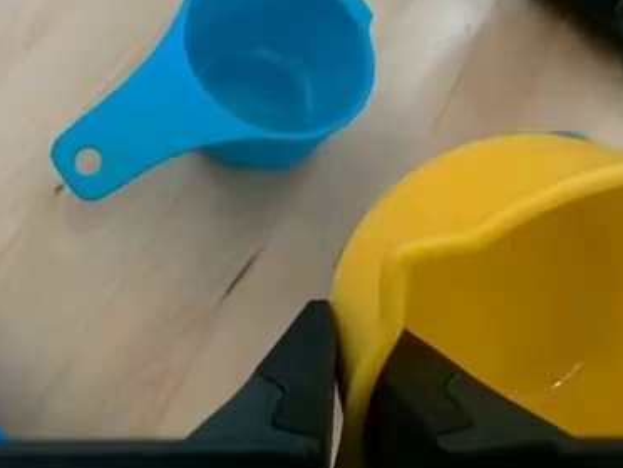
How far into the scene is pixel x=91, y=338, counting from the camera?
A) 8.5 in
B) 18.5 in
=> A) 8.5 in
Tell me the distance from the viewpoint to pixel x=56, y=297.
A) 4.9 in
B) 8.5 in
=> B) 8.5 in
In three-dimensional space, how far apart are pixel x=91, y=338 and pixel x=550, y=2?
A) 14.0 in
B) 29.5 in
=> A) 14.0 in
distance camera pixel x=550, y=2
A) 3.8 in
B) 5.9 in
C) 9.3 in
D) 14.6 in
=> D) 14.6 in
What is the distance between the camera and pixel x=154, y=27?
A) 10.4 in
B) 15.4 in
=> A) 10.4 in
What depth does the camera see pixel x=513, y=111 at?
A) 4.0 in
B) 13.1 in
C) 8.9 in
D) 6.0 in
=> B) 13.1 in
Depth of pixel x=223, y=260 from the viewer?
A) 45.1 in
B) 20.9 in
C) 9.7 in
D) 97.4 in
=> C) 9.7 in
